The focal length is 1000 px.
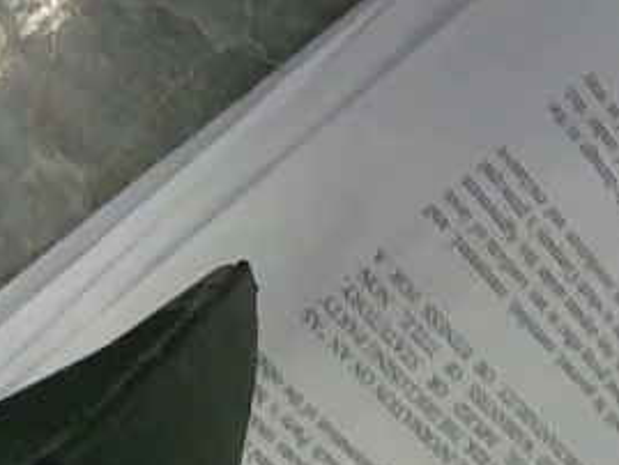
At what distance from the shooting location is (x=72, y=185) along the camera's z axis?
188 mm

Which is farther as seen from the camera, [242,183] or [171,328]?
[242,183]

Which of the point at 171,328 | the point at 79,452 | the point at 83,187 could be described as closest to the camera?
the point at 79,452

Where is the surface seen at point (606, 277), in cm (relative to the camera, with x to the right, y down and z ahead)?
(6.1, 0.9, 20.0)

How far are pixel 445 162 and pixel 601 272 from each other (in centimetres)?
4.2

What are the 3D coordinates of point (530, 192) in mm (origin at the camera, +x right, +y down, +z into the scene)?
(44, -8, 193)

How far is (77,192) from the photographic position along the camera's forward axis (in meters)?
0.188

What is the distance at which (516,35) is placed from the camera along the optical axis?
0.181 meters

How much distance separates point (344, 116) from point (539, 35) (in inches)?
1.56

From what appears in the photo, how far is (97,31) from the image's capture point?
0.588 ft

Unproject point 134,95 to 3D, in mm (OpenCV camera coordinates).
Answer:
(-30, -25, 183)

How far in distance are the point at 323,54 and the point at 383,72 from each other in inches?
0.45

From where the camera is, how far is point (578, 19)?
181mm

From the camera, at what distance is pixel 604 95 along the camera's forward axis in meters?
0.187

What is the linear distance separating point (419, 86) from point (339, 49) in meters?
0.016

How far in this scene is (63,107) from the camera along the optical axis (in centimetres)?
18.3

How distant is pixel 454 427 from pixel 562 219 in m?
0.049

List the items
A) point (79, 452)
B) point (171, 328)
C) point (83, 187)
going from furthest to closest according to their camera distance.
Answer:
point (83, 187) → point (171, 328) → point (79, 452)

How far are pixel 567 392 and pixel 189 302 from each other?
0.345 feet

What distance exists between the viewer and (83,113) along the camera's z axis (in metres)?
0.184

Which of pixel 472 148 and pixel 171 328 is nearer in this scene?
pixel 171 328

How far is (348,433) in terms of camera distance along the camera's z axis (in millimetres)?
207
